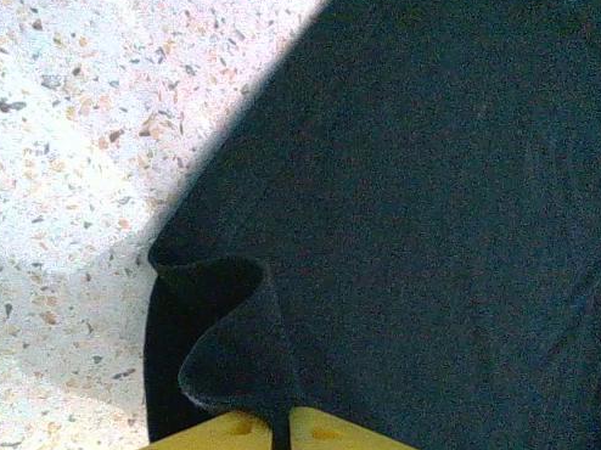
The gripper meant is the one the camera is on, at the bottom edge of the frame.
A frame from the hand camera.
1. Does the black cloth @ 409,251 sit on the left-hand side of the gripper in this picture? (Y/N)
N
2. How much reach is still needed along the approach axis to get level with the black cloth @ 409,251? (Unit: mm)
142
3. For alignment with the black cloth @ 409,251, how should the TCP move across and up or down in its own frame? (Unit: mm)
right by 62, down by 31
